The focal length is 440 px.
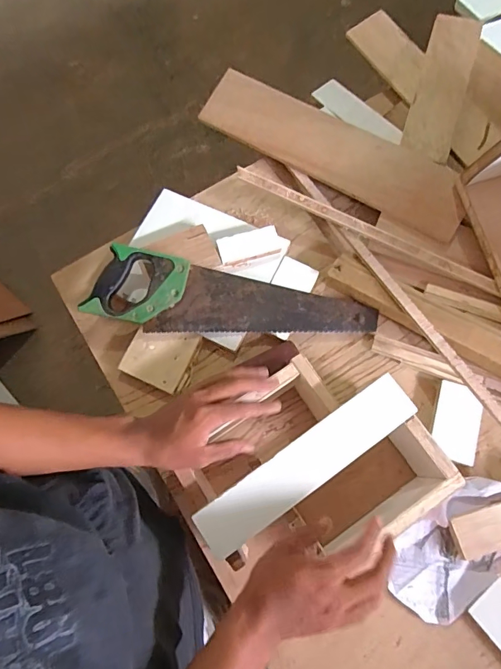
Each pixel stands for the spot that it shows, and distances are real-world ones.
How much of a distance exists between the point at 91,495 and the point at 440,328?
52.0 centimetres

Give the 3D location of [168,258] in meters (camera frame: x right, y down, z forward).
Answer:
(-0.125, -0.115, 0.669)

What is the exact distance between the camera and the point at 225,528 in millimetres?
505

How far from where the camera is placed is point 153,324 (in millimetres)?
670

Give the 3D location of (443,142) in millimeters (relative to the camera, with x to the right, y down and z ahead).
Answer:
(334, -331, 759)

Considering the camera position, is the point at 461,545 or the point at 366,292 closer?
the point at 461,545

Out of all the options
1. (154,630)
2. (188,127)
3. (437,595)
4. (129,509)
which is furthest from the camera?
(188,127)

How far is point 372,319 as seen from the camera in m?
0.697

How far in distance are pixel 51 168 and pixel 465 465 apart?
1.766m

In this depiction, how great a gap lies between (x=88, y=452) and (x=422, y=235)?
60.5 centimetres

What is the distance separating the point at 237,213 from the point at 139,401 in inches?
14.00

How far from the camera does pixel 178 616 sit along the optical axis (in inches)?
19.10

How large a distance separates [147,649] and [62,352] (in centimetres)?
124.2

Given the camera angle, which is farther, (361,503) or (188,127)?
(188,127)

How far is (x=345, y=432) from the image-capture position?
0.532m

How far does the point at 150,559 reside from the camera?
464mm

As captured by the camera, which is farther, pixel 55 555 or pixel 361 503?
pixel 361 503

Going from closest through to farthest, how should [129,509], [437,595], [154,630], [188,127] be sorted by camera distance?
[154,630] → [129,509] → [437,595] → [188,127]

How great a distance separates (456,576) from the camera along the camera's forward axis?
0.596 meters

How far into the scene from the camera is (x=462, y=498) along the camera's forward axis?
0.629m

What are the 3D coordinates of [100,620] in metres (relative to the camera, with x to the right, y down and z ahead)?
(-0.121, 0.230, 0.354)

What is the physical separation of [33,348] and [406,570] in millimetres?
1347

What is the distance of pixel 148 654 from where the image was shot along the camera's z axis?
40.6 centimetres
